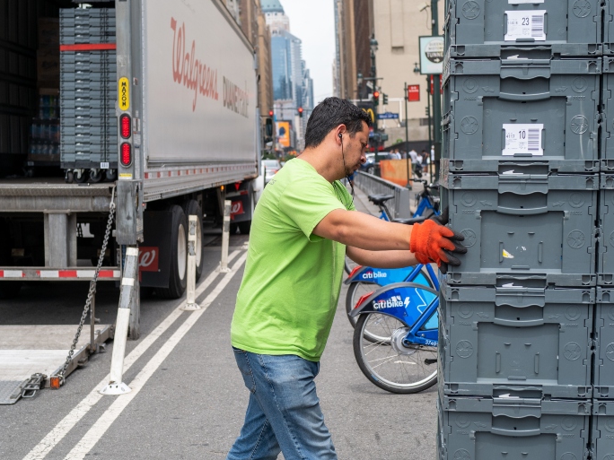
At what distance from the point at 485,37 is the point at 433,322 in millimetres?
4384

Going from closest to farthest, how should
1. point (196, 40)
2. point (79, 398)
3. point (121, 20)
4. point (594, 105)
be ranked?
point (594, 105), point (79, 398), point (121, 20), point (196, 40)

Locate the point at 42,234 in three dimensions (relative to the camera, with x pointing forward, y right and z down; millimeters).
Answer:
(11491, -3237, 55)

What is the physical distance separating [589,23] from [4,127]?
1152 cm

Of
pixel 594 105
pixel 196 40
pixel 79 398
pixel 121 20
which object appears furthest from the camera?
pixel 196 40

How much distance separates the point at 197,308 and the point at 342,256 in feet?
24.0

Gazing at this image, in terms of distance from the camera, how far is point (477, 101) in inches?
127

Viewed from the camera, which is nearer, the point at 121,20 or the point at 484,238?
the point at 484,238

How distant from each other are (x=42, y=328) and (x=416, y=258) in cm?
648

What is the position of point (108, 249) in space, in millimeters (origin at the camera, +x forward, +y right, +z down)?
(11254, -2384, 237)

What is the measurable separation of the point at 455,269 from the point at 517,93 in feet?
2.10

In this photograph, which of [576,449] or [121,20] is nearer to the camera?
[576,449]

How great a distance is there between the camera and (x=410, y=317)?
740 centimetres

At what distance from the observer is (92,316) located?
8.59m

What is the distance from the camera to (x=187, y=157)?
1236cm

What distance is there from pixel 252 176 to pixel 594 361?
65.2ft

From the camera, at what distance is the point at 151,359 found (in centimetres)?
856

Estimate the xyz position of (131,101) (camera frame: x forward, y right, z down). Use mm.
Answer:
(9030, -1686, -1233)

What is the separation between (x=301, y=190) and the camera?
12.3 feet

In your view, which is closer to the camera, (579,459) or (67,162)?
(579,459)

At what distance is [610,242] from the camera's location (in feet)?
10.6

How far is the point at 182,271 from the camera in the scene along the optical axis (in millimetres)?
12265

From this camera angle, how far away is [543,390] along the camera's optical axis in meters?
3.26
